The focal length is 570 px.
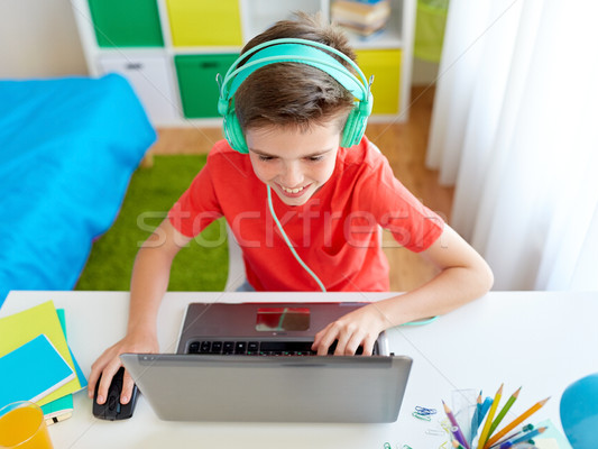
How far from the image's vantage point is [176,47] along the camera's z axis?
8.37 ft

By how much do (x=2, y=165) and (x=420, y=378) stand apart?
1490 mm

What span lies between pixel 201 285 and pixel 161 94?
46.5 inches

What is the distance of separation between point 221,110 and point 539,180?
1.03 m

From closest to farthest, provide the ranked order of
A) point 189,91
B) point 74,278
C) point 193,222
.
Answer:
point 193,222
point 74,278
point 189,91

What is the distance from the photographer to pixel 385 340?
0.87 metres

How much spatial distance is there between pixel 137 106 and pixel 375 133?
1091mm

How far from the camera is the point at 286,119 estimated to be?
2.73 feet

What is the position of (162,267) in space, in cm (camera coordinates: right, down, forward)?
(-25, 8, 103)

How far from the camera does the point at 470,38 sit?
1955 millimetres

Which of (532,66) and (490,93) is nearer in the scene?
(532,66)

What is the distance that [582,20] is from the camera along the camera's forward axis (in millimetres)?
1244

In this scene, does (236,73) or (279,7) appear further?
(279,7)

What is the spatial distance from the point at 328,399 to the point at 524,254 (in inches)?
44.6

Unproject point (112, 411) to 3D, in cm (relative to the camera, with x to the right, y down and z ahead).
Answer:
(-26, 26, 79)

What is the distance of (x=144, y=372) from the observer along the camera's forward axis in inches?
26.7

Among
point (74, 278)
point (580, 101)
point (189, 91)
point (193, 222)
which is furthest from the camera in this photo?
point (189, 91)

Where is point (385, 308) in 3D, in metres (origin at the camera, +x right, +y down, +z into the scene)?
(0.14, 0.13, 0.91)

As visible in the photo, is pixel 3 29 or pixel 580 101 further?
pixel 3 29

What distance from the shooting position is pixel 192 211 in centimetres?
108

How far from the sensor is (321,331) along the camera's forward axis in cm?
85

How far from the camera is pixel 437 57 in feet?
8.39

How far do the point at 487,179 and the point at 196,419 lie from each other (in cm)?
132
